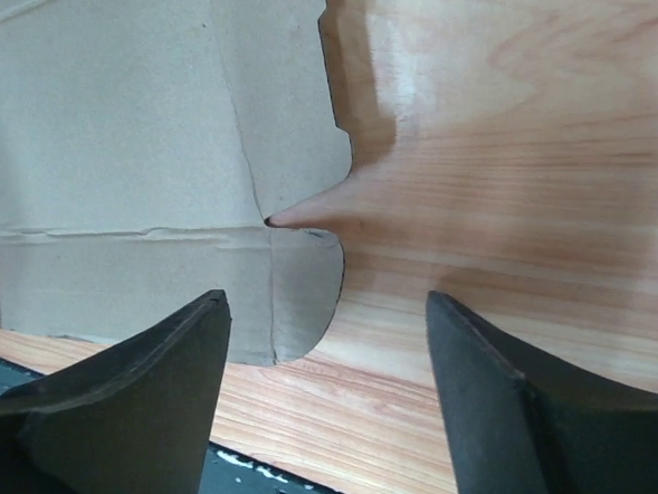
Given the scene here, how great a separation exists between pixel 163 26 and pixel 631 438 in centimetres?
16.5

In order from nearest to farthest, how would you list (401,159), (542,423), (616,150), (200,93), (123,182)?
(542,423)
(616,150)
(401,159)
(200,93)
(123,182)

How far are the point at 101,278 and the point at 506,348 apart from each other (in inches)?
7.19

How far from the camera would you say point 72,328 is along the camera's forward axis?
0.787ft

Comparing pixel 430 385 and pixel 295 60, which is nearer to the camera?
pixel 295 60

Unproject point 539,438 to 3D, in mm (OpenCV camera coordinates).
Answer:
(39, 36, 90)

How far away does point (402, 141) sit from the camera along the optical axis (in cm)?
13.6

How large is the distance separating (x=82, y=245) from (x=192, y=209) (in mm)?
74

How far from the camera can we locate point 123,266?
21.1 centimetres

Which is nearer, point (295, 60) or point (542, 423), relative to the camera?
point (542, 423)

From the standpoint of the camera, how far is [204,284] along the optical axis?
0.625ft

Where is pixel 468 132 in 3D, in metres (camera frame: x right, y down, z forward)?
(0.037, -0.031, 0.127)

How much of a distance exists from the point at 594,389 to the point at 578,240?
0.208 ft

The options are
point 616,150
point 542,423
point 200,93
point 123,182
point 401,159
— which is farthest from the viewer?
point 123,182

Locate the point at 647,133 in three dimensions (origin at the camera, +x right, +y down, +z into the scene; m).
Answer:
(0.074, -0.026, 0.110)

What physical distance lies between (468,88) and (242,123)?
0.238 ft

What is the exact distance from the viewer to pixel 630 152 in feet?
0.369

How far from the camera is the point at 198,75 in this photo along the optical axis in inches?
6.20

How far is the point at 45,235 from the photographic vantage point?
0.231 m

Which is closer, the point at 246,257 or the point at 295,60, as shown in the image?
the point at 295,60

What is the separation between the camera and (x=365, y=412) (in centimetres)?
18.2

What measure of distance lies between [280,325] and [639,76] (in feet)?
0.442

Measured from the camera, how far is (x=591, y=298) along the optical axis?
13.0 centimetres
